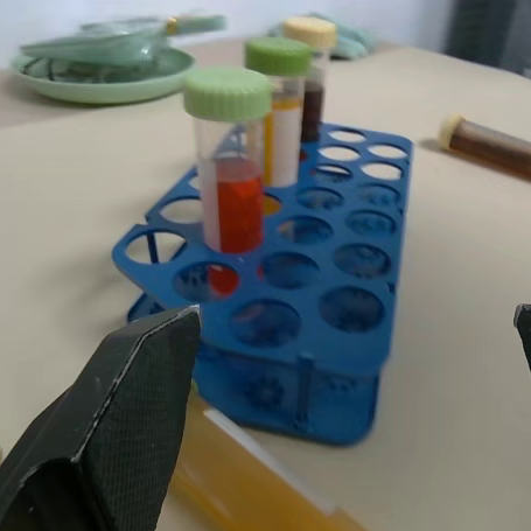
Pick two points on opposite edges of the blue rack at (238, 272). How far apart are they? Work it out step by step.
Actual span ≈ 12.6 cm
Endpoints: (112, 256), (394, 292)
Span in pixels = √((394 - 112)² + (292 - 256)²) = 284 px
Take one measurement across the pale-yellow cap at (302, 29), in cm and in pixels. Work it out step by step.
Actual span ≈ 3.3 cm
Endpoints: (284, 24), (336, 39)
Span in pixels = √((336 - 284)² + (39 - 24)²) = 54 px
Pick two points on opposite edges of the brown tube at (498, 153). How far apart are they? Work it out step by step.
Actual span ≈ 3.1 cm
Endpoints: (494, 167), (506, 134)
Span in pixels = √((506 - 494)² + (167 - 134)²) = 35 px
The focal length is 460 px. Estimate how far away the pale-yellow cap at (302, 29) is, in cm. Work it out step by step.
Depth = focal length × actual span / span in pixels = 460 × 3.3 / 54 = 28.1 cm
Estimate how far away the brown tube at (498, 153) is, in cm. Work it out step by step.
Depth = focal length × actual span / span in pixels = 460 × 3.1 / 35 = 40.7 cm
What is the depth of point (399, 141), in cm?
34.2
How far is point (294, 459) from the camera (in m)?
0.177
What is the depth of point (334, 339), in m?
0.176
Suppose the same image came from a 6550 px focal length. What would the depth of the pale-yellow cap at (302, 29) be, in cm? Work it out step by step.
Depth = focal length × actual span / span in pixels = 6550 × 3.3 / 54 = 400.3 cm
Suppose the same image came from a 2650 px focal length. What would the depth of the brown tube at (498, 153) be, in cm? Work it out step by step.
Depth = focal length × actual span / span in pixels = 2650 × 3.1 / 35 = 234.7 cm
